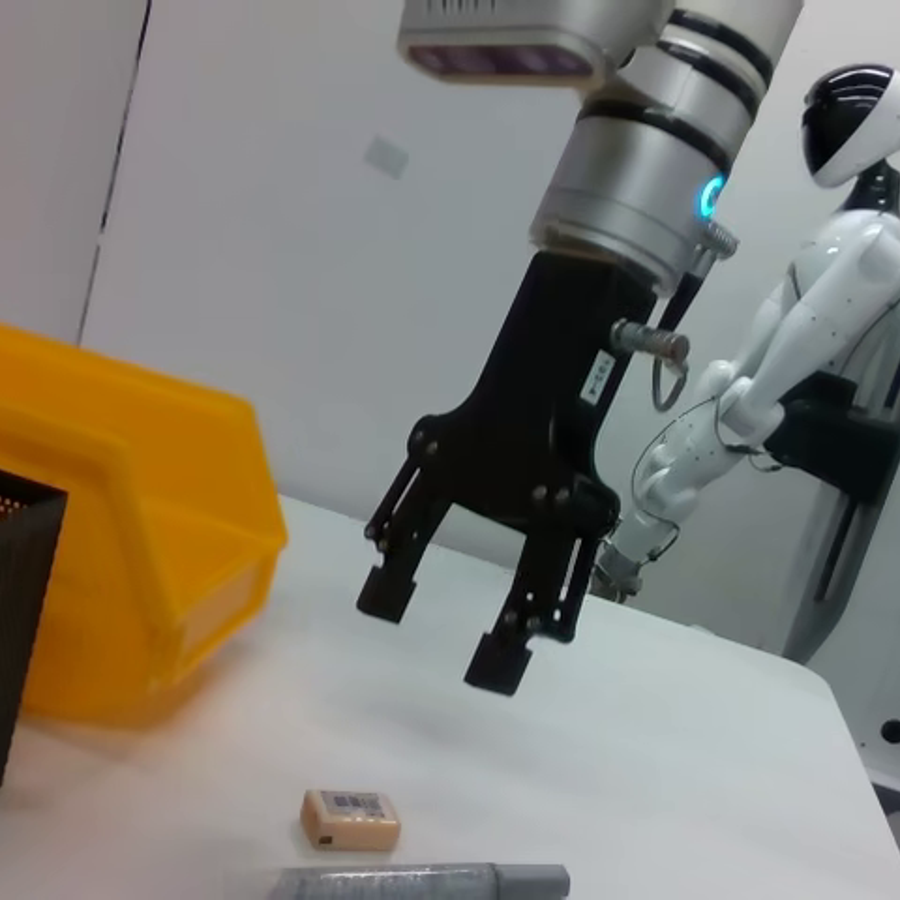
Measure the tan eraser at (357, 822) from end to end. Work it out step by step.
Actual size: about 3.7 cm
Endpoints: (300, 819), (399, 825)
Size in the image = sqrt((399 - 300)^2 + (825 - 819)^2) = 99 px
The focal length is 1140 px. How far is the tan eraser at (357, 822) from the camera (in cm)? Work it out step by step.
Depth = focal length * actual size / size in the image = 1140 * 3.7 / 99 = 42.6 cm
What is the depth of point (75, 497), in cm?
42.2
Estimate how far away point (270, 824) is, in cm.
42.2
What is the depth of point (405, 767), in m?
0.494
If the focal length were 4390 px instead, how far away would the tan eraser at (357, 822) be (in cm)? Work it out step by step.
Depth = focal length * actual size / size in the image = 4390 * 3.7 / 99 = 164.1 cm
